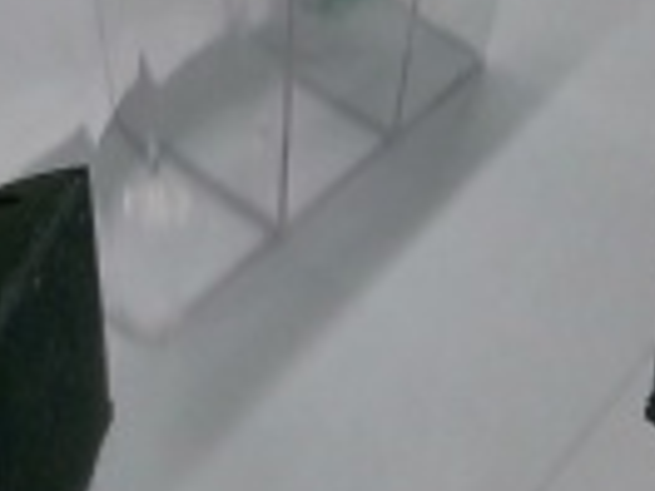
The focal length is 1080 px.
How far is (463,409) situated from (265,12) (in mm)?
89

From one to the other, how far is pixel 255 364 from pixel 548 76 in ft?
0.393

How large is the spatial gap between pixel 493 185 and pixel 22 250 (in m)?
0.184

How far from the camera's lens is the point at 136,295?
9.12 inches

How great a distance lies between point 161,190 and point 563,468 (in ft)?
0.318

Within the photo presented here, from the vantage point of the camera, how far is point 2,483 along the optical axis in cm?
8.1

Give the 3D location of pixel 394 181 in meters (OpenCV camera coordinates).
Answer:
(0.016, -0.015, 0.265)

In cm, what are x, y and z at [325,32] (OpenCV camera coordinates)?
(-0.1, -4.2, 22.1)

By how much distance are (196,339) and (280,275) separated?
0.084 ft

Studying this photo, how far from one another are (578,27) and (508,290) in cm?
9.6

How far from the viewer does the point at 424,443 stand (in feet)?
0.715

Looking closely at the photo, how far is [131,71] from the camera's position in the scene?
0.179m

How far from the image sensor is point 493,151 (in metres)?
0.273

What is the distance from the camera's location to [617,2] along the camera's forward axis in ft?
1.028

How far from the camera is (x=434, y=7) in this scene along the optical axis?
256mm

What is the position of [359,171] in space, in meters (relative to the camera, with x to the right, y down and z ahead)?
(0.008, -0.018, 0.267)

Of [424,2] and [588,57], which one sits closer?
[424,2]

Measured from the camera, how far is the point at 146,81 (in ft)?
0.600

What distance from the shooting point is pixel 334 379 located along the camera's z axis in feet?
0.745
